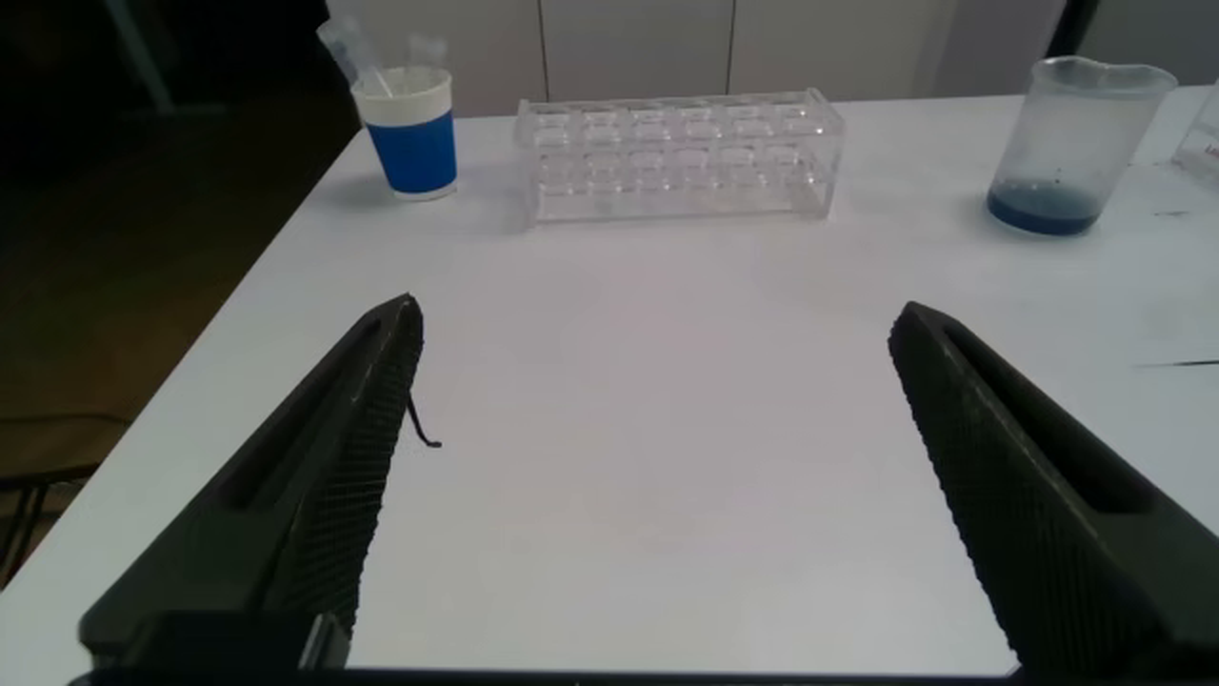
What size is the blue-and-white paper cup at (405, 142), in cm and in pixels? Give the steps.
Real size ≈ 10.6 cm
Edge pixels: (400, 69), (409, 199)
Size in the image = √((409 - 400)² + (199 - 69)²) = 130 px
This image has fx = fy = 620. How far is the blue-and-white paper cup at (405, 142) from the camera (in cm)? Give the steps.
Distance from the camera = focal length · real size / size in the image = 620 · 10.6 / 130 = 50.6 cm
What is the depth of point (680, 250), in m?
0.448
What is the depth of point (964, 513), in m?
0.092
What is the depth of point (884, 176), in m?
0.521
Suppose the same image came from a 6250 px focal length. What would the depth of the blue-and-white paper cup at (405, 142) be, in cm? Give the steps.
Distance from the camera = focal length · real size / size in the image = 6250 · 10.6 / 130 = 509.6 cm
